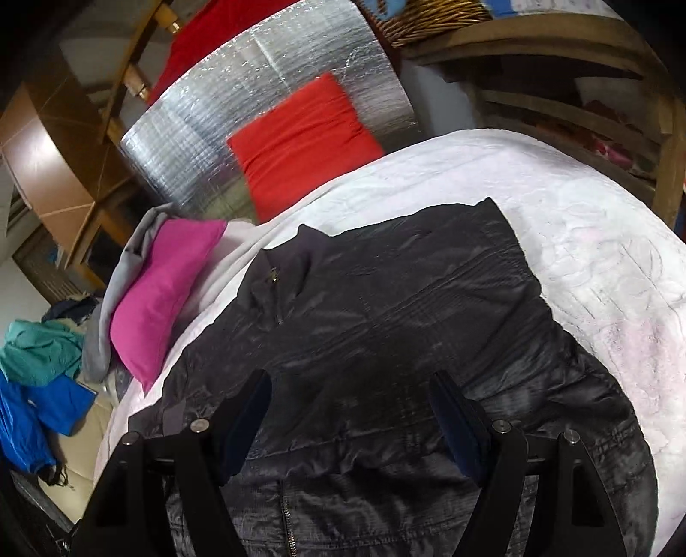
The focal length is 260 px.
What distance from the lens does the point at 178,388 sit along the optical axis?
32.8cm

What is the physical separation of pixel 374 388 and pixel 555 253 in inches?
8.69

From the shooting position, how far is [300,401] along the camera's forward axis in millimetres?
209

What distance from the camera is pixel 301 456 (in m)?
0.178

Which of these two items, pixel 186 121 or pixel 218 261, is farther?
pixel 186 121

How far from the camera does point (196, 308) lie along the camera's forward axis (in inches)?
20.38

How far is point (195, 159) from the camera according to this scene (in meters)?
0.737

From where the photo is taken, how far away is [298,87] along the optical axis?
0.631 meters

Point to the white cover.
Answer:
(579, 239)

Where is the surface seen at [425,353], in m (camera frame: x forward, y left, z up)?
(0.179, -0.056, -0.037)

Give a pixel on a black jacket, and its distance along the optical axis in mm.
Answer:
(386, 343), 205 mm

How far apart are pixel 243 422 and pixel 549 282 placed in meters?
0.255

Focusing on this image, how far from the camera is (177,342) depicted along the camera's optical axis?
0.479 meters

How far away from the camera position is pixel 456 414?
79 mm

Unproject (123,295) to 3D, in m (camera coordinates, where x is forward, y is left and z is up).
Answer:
(0.406, 0.471, 0.013)

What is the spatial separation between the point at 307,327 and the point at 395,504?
190mm

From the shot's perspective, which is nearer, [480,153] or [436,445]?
[436,445]

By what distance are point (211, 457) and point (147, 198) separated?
1.143 metres

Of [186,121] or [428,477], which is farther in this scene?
[186,121]
